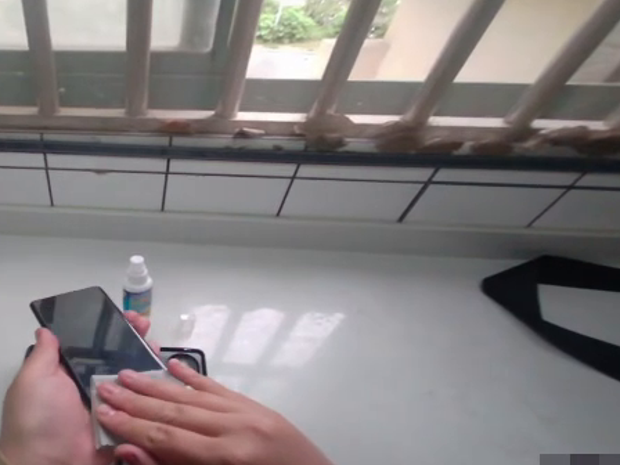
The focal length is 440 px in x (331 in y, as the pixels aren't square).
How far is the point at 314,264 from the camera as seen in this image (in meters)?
0.709

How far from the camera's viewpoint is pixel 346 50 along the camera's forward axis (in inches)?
19.10

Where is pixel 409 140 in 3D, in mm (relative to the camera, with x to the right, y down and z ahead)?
(95, -131, 568)

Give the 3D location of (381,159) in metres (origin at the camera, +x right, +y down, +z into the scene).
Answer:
(0.071, -0.110, 0.582)

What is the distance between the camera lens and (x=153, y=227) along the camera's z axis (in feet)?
1.943

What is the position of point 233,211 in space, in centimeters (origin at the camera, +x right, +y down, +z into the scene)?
(-9.4, -3.8, 59.6)

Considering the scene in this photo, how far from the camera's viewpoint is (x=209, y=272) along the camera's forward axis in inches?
28.34

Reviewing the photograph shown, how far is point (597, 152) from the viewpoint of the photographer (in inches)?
25.13

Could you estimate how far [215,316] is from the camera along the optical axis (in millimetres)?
854

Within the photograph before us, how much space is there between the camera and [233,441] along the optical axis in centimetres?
25.5

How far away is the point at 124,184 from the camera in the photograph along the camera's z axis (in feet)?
1.709

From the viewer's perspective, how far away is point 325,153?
1.829 ft
